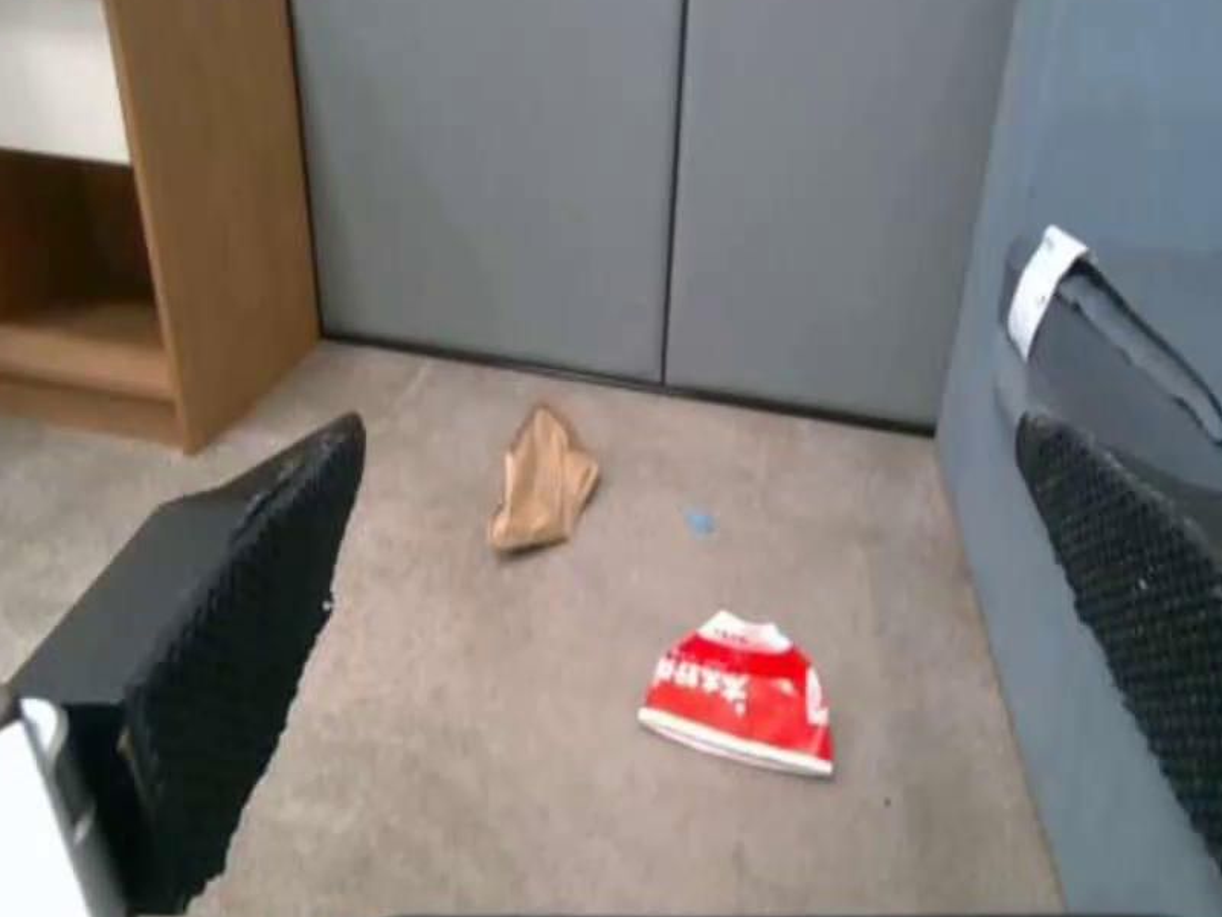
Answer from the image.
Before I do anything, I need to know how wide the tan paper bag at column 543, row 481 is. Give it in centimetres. About 11.3 cm.
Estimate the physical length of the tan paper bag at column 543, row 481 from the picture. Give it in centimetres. About 17.2 cm.
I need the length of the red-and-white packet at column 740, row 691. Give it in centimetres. Looks like 15.9 cm.
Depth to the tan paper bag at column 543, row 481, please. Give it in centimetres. About 93.1 cm.
